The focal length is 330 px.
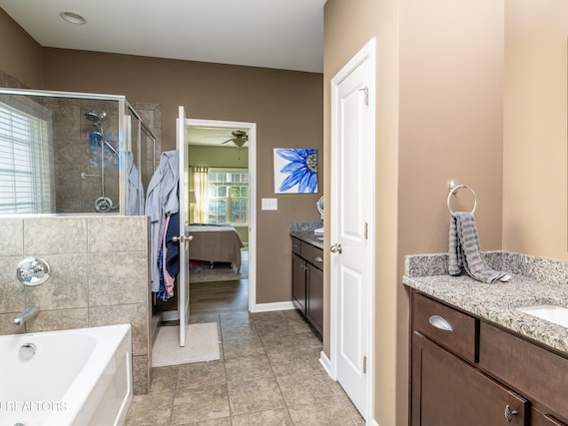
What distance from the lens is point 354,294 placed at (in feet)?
6.41

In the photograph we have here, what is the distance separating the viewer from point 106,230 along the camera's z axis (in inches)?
84.8

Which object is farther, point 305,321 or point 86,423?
point 305,321

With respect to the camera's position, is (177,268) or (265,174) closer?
(177,268)

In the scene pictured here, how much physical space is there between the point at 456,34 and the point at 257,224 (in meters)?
2.61

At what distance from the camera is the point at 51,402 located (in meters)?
1.80

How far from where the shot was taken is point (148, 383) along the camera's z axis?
2.21 meters

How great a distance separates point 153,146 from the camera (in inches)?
136

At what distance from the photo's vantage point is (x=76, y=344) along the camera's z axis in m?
2.00

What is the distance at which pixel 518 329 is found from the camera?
0.95 meters

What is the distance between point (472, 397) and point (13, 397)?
2.25 m

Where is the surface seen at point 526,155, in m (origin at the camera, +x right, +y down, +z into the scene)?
(1.16, -0.28, 1.52)

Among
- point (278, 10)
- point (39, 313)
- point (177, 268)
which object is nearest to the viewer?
point (39, 313)

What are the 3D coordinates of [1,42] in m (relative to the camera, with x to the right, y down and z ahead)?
(-2.20, -1.33, 2.66)

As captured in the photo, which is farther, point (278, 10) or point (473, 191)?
point (278, 10)

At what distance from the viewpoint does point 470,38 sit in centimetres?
157

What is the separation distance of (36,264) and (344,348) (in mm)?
1968

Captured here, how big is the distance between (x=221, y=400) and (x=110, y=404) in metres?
0.65

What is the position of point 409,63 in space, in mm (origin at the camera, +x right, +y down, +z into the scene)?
(575, -684, 1474)

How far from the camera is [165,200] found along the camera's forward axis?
9.91 ft

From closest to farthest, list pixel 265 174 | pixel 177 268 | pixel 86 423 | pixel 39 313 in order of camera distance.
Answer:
pixel 86 423 → pixel 39 313 → pixel 177 268 → pixel 265 174

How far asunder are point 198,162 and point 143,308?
6604 mm

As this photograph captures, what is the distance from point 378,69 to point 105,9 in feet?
7.52
